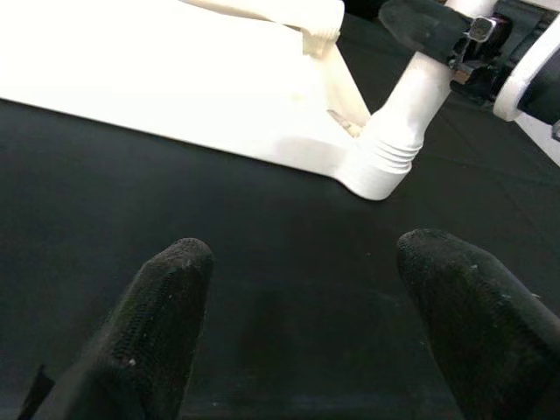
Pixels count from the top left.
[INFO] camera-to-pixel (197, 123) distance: 12.3 in
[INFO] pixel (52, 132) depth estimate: 11.0 in
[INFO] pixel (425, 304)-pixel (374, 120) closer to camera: pixel (425, 304)
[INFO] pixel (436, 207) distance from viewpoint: 15.7 in
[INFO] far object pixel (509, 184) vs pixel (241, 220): pixel (509, 184)
